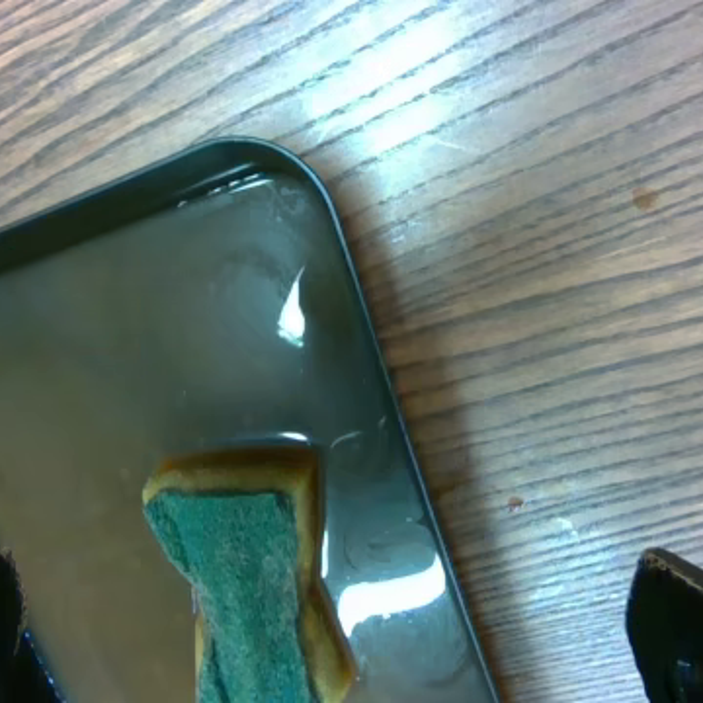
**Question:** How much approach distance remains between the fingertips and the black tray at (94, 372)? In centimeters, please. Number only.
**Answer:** 12.2

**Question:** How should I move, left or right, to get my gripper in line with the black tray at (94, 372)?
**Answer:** left

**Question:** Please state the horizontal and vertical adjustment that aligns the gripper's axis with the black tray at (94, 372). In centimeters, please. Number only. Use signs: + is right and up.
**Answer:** [-7.9, -2.7]

